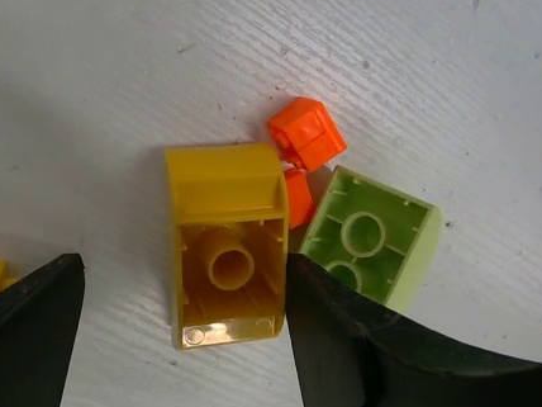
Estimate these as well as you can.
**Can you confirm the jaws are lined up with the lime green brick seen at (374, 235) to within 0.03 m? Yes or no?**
No

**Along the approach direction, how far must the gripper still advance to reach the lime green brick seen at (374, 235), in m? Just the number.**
0.005

